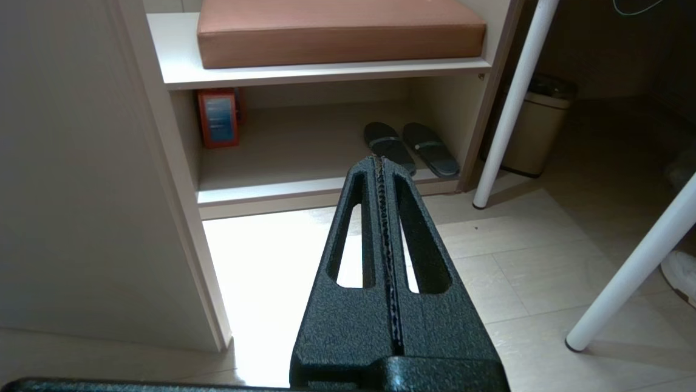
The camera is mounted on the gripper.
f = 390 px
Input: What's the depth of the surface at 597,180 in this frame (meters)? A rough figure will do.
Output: 1.36m
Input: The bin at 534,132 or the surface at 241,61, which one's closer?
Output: the surface at 241,61
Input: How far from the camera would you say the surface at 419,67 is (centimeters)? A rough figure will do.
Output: 98cm
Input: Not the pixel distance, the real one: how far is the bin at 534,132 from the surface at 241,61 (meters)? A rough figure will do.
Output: 0.93m
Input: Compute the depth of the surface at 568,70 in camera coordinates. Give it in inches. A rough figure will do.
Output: 69in
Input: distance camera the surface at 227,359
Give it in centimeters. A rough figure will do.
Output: 83cm
